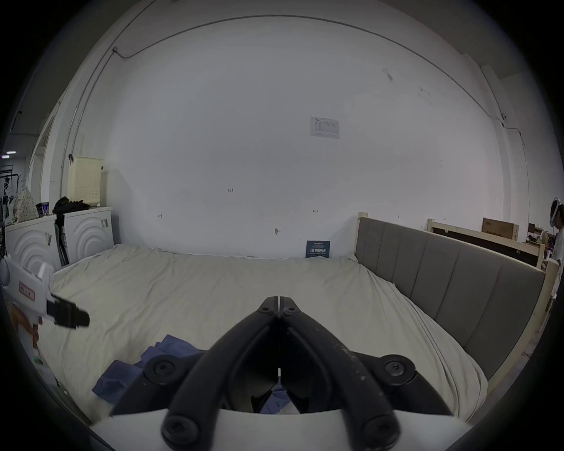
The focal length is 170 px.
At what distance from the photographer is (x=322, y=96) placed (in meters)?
1.033

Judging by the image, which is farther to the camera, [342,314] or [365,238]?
[365,238]

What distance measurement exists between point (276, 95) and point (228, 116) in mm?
407

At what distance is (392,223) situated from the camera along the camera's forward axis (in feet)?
2.366

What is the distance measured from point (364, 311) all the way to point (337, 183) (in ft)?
2.947

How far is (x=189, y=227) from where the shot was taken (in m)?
1.162

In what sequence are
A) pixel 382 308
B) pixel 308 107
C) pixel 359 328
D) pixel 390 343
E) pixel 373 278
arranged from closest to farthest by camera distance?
pixel 390 343 < pixel 359 328 < pixel 382 308 < pixel 373 278 < pixel 308 107

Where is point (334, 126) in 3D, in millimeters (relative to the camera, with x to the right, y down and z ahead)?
(397, -748, 1079)

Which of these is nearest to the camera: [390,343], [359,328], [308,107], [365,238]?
[390,343]

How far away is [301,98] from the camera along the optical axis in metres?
1.035

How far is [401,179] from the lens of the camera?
1138mm

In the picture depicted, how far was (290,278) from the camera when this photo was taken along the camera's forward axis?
80.9cm

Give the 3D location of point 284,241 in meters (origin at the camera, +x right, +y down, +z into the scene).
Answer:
(0.015, 0.113, 1.193)

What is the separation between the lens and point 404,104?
1.028 metres

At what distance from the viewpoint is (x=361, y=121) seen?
106.9 centimetres

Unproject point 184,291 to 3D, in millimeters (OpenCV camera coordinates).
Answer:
(-414, 276, 597)

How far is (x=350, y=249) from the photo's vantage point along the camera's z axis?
1.207m

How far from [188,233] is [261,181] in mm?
688

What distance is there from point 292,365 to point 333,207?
3.862 feet

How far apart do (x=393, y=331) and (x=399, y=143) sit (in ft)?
4.700

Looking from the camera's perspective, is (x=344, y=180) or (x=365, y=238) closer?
(x=365, y=238)

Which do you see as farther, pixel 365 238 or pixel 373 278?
pixel 365 238

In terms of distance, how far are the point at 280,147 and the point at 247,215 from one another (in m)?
0.531
